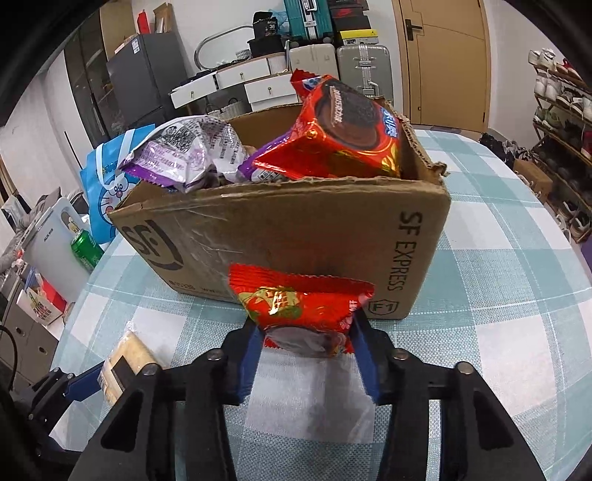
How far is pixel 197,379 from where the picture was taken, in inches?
2.4 in.
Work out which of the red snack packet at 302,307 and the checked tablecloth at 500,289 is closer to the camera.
The red snack packet.
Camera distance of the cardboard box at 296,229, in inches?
3.6 in.
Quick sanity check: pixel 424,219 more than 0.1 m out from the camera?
Nope.
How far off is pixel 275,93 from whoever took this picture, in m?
1.325 m.
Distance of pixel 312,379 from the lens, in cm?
12.5 cm.
